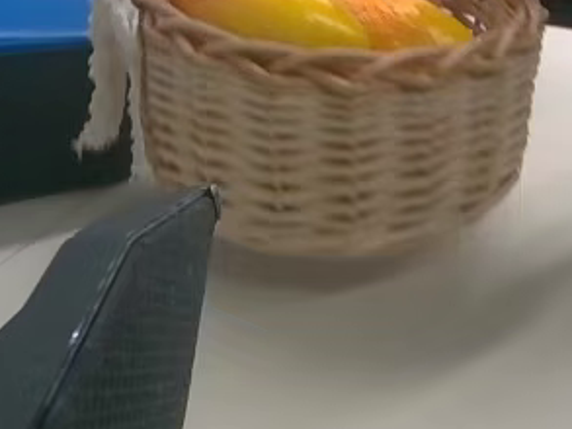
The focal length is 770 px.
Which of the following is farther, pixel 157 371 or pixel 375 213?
pixel 375 213

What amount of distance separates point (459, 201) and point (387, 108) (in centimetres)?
6.9

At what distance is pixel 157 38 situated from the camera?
0.991ft

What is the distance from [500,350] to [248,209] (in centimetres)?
12.9

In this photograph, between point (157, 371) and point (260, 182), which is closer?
point (157, 371)

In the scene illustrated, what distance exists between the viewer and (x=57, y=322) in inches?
2.72

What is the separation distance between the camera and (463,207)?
1.112 ft

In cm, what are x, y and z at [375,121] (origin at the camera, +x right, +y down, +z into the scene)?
(3.4, -3.5, 29.2)

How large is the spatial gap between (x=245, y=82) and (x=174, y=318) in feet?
0.69

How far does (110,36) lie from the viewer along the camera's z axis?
32.6 centimetres

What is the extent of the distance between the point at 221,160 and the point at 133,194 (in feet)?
0.48

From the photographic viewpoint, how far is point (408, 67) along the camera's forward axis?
0.28 metres

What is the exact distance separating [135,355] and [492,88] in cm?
26.0

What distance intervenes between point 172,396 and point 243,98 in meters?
0.22

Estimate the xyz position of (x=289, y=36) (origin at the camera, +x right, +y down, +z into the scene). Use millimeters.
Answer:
(2, -76, 327)

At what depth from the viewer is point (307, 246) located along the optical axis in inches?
12.92

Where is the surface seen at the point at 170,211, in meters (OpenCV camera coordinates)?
(-0.013, 0.000, 0.090)

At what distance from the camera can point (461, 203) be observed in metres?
0.34

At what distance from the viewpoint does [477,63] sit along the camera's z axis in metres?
0.29

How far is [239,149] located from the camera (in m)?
0.31
